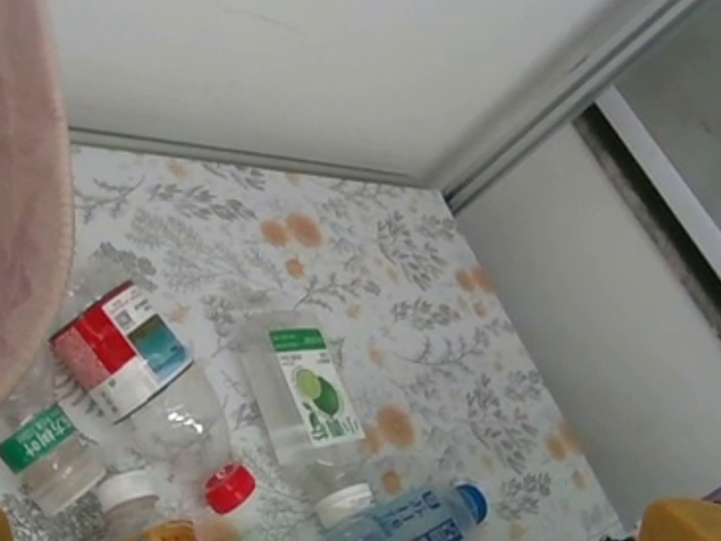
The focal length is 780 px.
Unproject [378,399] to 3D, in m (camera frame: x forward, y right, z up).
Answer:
(0.668, 0.014, -0.110)

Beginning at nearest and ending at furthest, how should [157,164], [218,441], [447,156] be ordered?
[218,441] → [157,164] → [447,156]

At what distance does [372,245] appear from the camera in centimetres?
79.7

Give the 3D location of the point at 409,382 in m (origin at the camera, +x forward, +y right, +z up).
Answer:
(0.711, 0.044, -0.101)

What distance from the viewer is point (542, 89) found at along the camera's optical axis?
921 millimetres

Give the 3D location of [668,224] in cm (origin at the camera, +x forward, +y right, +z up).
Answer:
(90.1, 34.8, 5.3)

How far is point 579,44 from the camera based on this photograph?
89.2cm

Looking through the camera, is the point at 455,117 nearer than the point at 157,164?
No

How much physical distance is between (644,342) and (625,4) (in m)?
0.380

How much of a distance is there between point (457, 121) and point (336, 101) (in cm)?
20.1

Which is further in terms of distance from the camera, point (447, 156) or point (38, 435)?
point (447, 156)

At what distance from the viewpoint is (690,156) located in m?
0.872

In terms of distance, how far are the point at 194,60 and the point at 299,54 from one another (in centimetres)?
10.4

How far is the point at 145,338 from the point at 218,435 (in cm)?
7.9

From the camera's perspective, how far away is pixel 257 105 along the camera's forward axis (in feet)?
2.482

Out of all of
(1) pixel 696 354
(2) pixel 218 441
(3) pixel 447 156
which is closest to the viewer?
(2) pixel 218 441

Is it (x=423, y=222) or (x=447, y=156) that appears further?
(x=447, y=156)

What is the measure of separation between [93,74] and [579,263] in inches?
24.35

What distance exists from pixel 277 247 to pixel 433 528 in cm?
28.1

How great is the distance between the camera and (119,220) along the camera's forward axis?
59.1 cm

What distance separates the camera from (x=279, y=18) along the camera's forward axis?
2.187 feet

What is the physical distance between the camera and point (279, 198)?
740 mm

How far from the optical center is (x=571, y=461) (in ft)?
2.645
